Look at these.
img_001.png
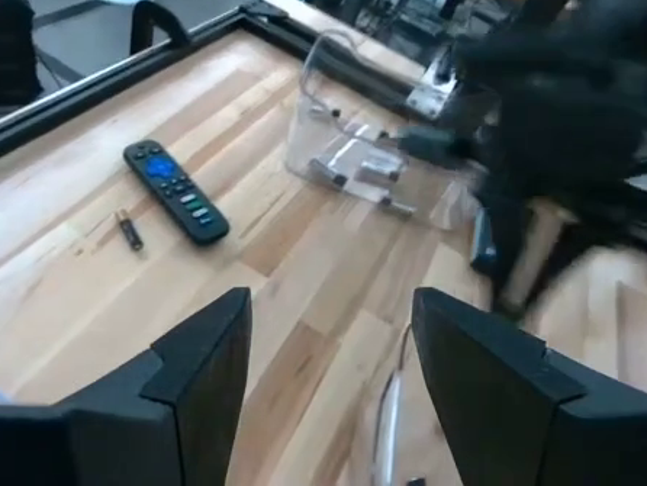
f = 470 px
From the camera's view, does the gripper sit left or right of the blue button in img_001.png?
right
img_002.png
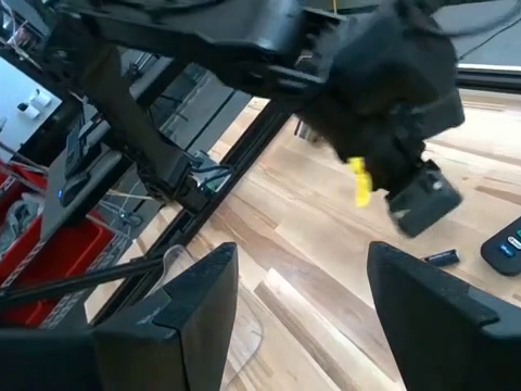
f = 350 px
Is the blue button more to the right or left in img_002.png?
right
